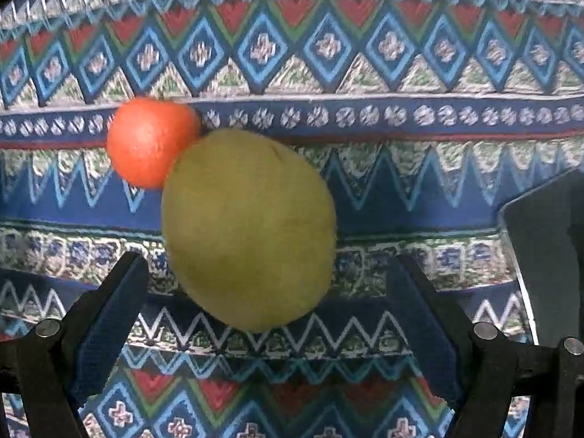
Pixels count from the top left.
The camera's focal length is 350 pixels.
To get the large yellow-green fruit @ [246, 231] sliding toward the smaller orange fruit @ [152, 141], which side of it do I hit, right or left, camera view?
right

If I want to set a napkin beside the large yellow-green fruit @ [246, 231] on the side facing the smaller orange fruit @ [152, 141], which side of the large yellow-green fruit @ [246, 231] is that in the image, right or left?
left

